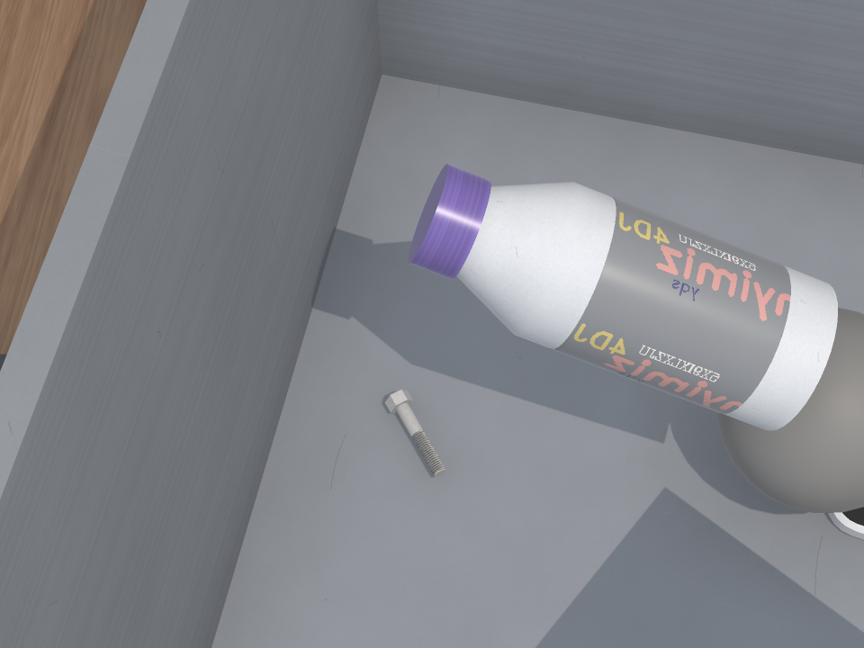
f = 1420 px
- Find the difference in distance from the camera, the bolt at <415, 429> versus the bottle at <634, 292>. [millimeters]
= 102
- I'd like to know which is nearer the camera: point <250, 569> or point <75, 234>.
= point <75, 234>
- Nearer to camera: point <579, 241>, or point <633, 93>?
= point <579, 241>
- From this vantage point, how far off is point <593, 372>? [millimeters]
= 503
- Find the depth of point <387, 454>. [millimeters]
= 490
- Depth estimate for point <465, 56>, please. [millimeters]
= 536
